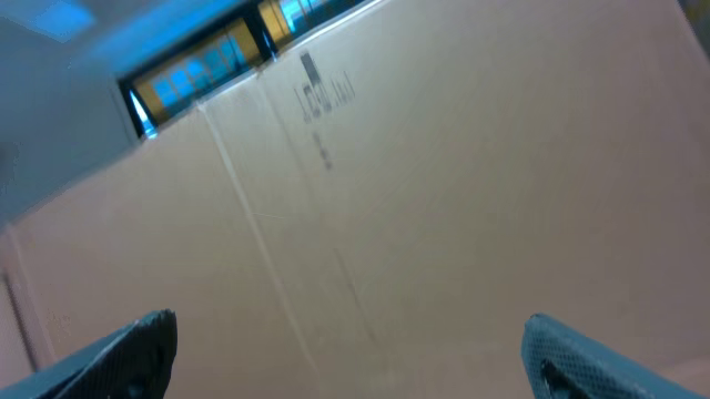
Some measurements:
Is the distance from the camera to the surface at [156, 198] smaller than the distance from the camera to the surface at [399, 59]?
No.
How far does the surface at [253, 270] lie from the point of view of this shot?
720 mm.
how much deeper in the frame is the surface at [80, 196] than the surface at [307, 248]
138 mm.
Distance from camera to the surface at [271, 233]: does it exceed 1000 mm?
No.
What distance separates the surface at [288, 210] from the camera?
699 mm.
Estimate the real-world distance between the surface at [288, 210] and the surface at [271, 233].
60 mm.
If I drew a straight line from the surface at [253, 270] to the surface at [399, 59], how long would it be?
491 mm.
